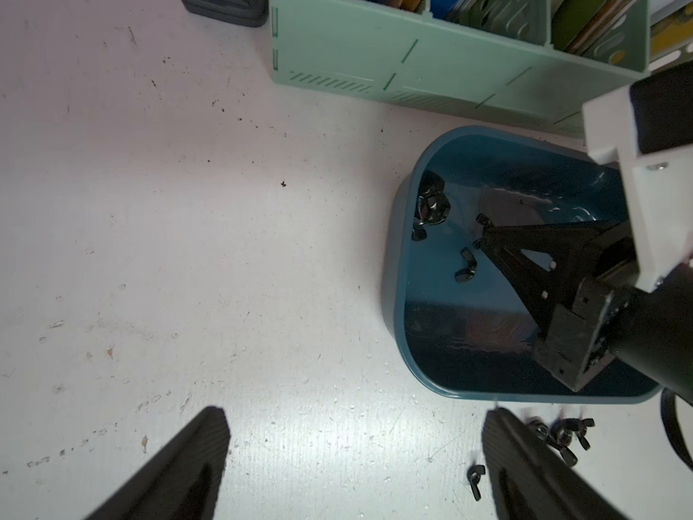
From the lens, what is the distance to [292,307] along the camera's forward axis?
0.786ft

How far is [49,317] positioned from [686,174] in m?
0.363

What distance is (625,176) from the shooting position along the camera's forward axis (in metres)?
0.149

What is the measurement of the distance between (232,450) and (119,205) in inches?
7.02

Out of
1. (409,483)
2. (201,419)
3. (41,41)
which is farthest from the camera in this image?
(409,483)

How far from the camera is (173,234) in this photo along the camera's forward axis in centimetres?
22.1

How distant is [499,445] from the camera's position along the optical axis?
8.6 centimetres

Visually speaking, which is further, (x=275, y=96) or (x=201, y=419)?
(x=275, y=96)

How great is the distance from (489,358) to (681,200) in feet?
0.538

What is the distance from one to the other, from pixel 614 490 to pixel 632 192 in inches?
12.71

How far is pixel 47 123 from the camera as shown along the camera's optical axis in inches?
8.01

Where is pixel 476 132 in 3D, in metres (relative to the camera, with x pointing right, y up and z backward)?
(0.084, 0.077, -0.197)

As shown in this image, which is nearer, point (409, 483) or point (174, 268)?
point (174, 268)

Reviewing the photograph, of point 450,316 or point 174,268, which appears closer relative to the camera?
point 174,268

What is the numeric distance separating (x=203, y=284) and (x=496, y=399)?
0.212 metres

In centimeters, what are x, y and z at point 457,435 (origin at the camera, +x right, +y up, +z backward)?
(9.6, -14.1, -27.3)

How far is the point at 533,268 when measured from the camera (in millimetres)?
212

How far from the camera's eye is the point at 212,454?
0.297ft

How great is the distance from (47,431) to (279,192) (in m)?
0.207

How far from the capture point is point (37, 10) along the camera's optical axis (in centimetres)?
20.0

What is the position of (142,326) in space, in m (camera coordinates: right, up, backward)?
(-0.138, -0.042, -0.219)

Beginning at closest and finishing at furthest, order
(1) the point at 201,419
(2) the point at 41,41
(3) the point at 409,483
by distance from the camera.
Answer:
(1) the point at 201,419
(2) the point at 41,41
(3) the point at 409,483

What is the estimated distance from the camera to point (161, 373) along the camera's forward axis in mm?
222
